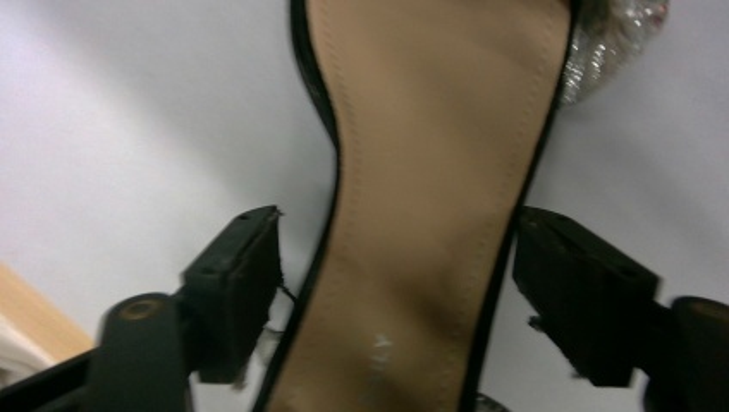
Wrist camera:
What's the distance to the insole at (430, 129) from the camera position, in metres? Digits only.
0.103
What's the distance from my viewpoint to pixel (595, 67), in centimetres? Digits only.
10.2
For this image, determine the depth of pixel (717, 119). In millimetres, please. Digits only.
122
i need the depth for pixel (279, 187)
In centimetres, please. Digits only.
12.8
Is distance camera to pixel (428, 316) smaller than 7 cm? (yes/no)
no
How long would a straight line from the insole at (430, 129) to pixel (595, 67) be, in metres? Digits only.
0.049
